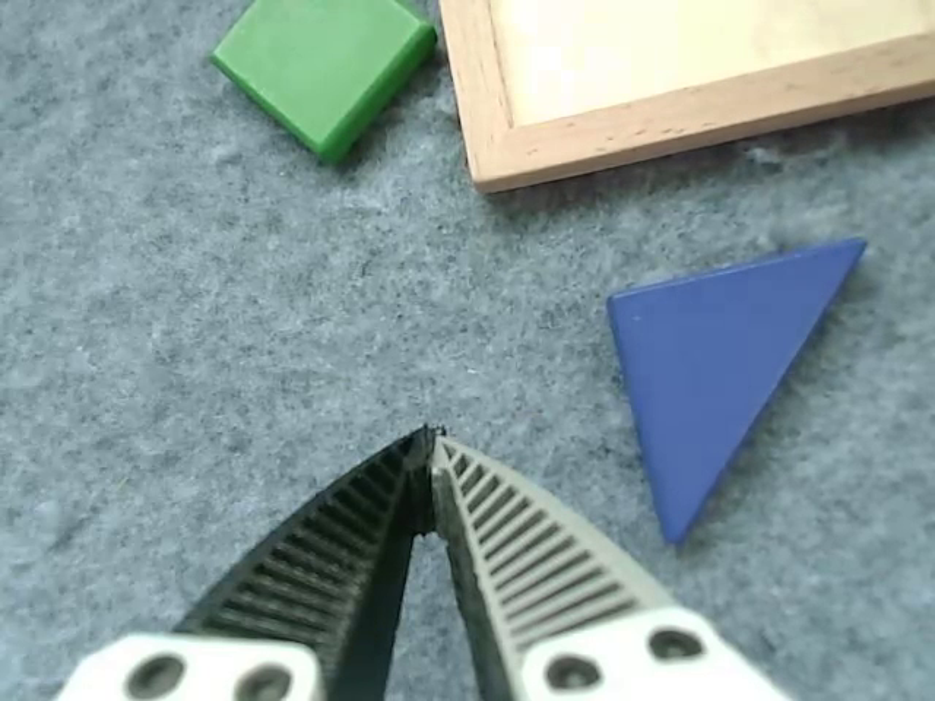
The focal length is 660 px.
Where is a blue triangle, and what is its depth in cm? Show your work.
Location: (709, 342)
Edges: (613, 295), (771, 394)
Apparent size = sqrt((771 - 613)^2 + (394 - 295)^2) = 186 px
True size: about 3.2 cm
Distance = focal length * true size / apparent size = 660 * 3.2 / 186 = 11.4 cm
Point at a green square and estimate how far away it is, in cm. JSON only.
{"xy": [323, 64], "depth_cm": 13.5}
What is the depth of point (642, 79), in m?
0.131
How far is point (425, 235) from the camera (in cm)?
13.8
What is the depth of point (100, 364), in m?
0.149
